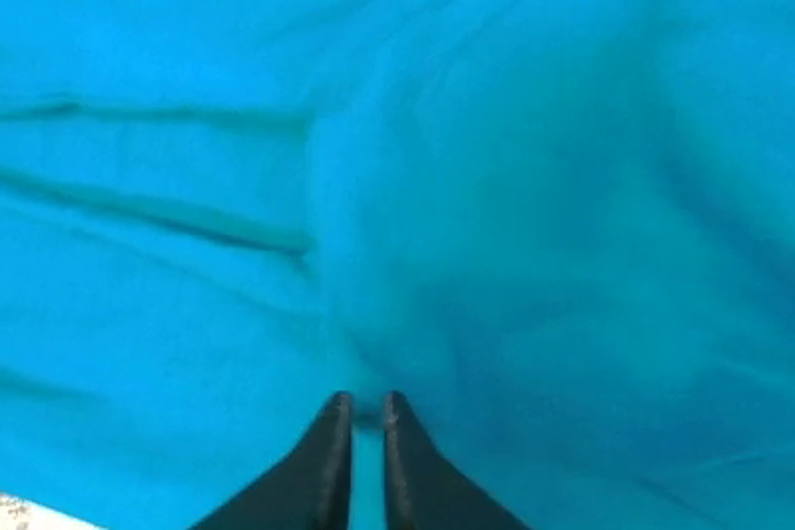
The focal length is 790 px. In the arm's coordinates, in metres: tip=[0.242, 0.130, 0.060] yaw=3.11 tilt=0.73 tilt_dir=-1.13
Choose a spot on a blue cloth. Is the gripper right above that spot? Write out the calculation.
Blue cloth: at (592, 138)
Where the gripper would land: (435, 348)
Offset right in the image ≈ 0.032 m
Offset up in the image ≈ 0.050 m
Image right, in the arm's axes = (cos(yaw), sin(yaw)) = (cos(3.11), sin(3.11)) = (-1.000, 0.032)
Image up, in the arm's axes = (-sin(yaw), cos(yaw)) = (-0.032, -1.000)
Move = offset right * image right + offset up * image up = 0.032 * (-1.000, 0.032) + 0.050 * (-0.032, -1.000) = (-0.034, -0.049) m
New position = tip + move = (0.242, 0.130) + (-0.034, -0.049) = (0.208, 0.081) m
Distance to move = sqrt((-0.034)^2 + (-0.049)^2) = 0.060 m
Lined up (within 0.02 m)? 0.060 >= 0.02, so no
